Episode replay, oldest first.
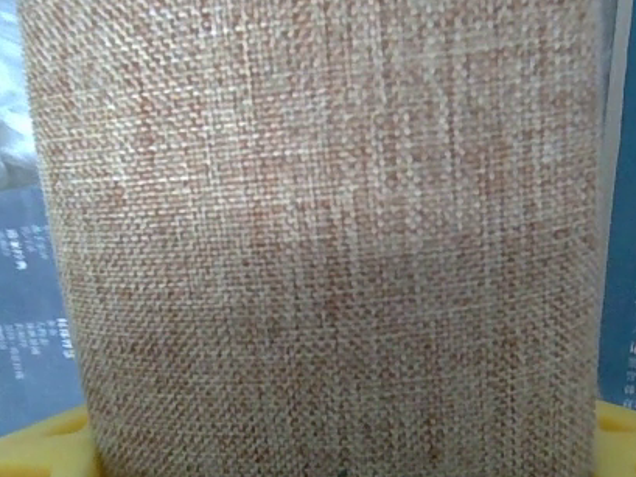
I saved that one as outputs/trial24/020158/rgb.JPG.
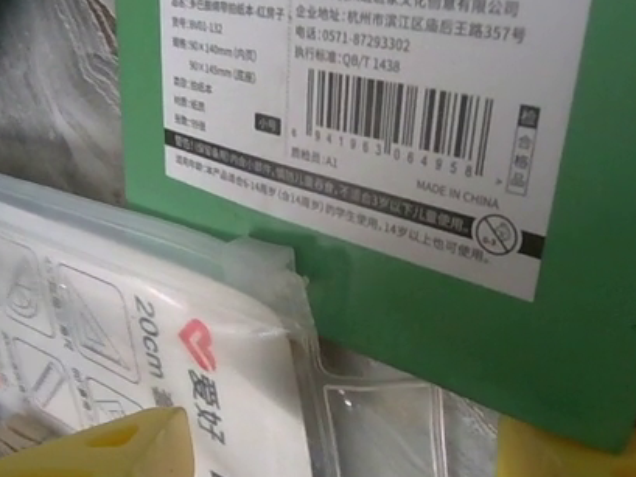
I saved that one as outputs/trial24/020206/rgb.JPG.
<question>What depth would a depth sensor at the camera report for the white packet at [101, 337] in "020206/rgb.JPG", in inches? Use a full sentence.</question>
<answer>The camera's distance to the white packet at [101, 337] in "020206/rgb.JPG" comes out to 5.3 in.</answer>
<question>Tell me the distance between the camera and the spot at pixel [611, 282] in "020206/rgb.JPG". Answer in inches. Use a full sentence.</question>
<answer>The spot at pixel [611, 282] in "020206/rgb.JPG" lies at roughly 2.5 in from the camera.</answer>
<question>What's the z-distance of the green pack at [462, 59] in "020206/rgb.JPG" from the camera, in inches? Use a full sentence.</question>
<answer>The green pack at [462, 59] in "020206/rgb.JPG" appears at a camera distance of 2.5 in.</answer>
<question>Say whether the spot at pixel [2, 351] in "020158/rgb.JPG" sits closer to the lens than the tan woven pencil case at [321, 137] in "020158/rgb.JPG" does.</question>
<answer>No</answer>
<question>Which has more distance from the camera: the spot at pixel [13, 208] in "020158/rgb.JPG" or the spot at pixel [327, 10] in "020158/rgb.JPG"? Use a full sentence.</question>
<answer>Between the spot at pixel [327, 10] in "020158/rgb.JPG" and the spot at pixel [13, 208] in "020158/rgb.JPG", the more distant from the lens is the spot at pixel [13, 208] in "020158/rgb.JPG".</answer>
